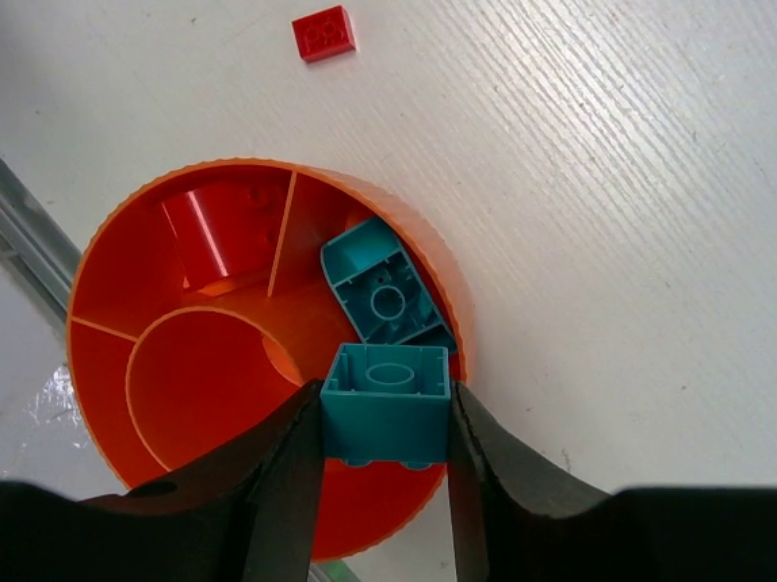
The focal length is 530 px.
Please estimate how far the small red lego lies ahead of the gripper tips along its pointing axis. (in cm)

16.8

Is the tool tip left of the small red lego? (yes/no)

No

